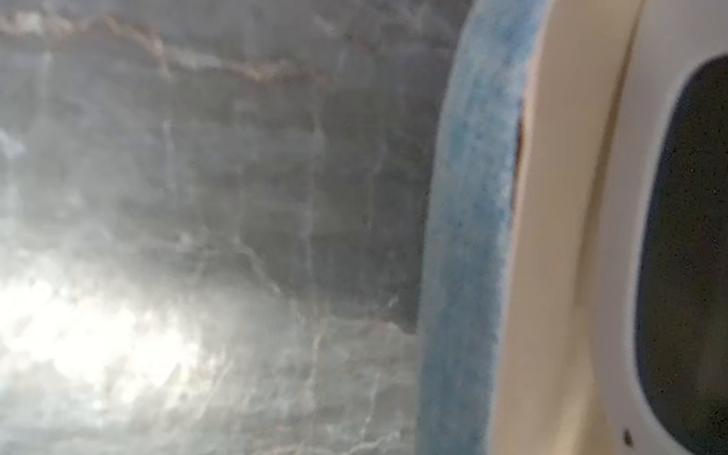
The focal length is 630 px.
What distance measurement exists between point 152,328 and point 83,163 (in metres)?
0.029

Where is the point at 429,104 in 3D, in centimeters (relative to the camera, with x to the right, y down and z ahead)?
(1.2, -2.0, 10.9)

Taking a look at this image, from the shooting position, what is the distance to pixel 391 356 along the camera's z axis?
127 mm

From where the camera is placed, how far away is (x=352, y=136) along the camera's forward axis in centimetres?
10.8

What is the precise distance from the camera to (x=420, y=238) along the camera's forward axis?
0.388 feet

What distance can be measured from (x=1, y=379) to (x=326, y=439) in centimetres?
5.9

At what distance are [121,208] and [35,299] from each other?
2.0 centimetres

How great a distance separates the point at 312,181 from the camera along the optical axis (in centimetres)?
11.0

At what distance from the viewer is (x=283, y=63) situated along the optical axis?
0.102m

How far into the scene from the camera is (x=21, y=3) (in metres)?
0.092

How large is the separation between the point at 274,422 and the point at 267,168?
50 mm

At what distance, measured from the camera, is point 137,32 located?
9.6 cm

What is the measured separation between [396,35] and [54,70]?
5.1 centimetres

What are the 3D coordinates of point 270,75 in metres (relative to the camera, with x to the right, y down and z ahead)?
(-0.014, -0.023, 0.102)

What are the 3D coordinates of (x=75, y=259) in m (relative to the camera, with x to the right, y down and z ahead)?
(-0.046, 0.005, 0.107)

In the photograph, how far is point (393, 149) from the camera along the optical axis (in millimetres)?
110

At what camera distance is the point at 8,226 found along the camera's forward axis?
0.338 ft
